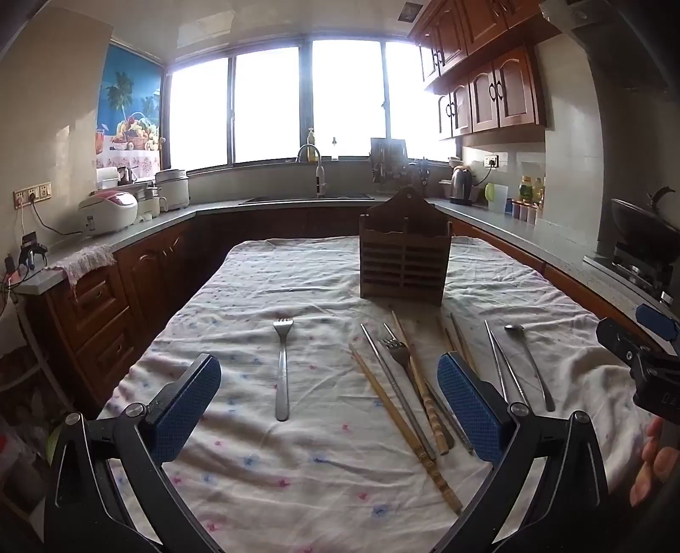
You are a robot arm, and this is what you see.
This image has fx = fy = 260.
Operator: Need the camera-distance difference: the surface at (523, 287) minus the surface at (389, 358). [mm] No need to be exact. Use a full sentence.
Robot: The distance from the camera to the surface at (523, 287) exceeds that to the surface at (389, 358) by 152 mm.
Operator: Length of the straight line joining the surface at (389, 358) and the surface at (520, 172)? [mm] No need to be exact. Use a full sentence.
Robot: The estimated distance from the surface at (520, 172) to the surface at (389, 358) is 1585 mm.
Operator: What's the range from the camera to the surface at (399, 235)? [mm] No need to be exact. Use a full sentence.
Robot: Along the camera's viewing axis, the surface at (399, 235) is 388 mm out.
Operator: Straight-line distance, the surface at (399, 235) to the surface at (242, 94)? [mm] No need to be exact. Use a full sentence.
Robot: The actual distance between the surface at (399, 235) and the surface at (242, 94) is close to 2246 mm.
Operator: How much distance separates the camera from the surface at (182, 135)? [mm] No need to be exact. Use a full sentence.
Robot: The z-distance from the camera to the surface at (182, 135) is 1887 mm.
Operator: What's the 3D distance the surface at (182, 135) to the surface at (242, 211)? [mm] No need to be exact. Use a full sentence.
Robot: The distance separating the surface at (182, 135) and the surface at (242, 211) is roughly 1352 mm.
Operator: Of the surface at (242, 94) and the surface at (520, 172), is the latter farther from the camera? Reply YES or NO.
Robot: NO
